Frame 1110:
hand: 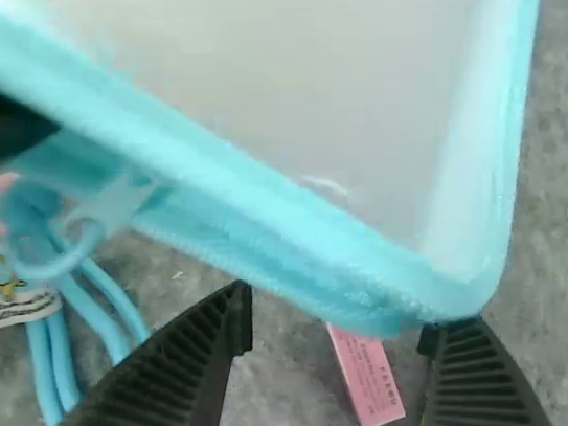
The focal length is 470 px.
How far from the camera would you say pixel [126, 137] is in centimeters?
8.2 centimetres
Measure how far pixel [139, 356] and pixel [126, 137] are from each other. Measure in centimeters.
4.5 centimetres
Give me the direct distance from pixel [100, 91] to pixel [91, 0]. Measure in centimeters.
11.4 centimetres
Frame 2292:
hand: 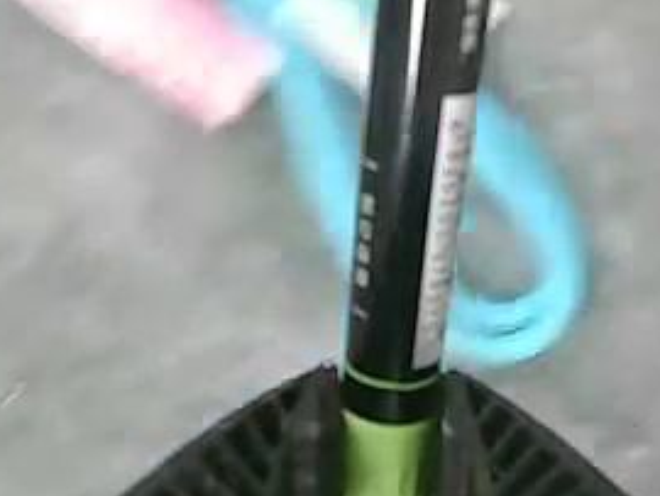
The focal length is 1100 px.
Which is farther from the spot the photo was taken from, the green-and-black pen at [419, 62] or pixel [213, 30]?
pixel [213, 30]
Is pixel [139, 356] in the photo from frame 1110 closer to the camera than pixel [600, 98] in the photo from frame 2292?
yes
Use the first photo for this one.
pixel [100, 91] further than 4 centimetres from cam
yes
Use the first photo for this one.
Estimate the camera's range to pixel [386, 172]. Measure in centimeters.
17.5 centimetres
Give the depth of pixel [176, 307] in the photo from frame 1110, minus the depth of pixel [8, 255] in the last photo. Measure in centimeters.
-4.4 centimetres
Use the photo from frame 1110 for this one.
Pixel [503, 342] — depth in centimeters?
18.3 centimetres
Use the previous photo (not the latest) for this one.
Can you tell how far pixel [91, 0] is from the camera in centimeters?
17.3 centimetres
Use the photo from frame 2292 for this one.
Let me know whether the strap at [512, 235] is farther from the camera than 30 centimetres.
no
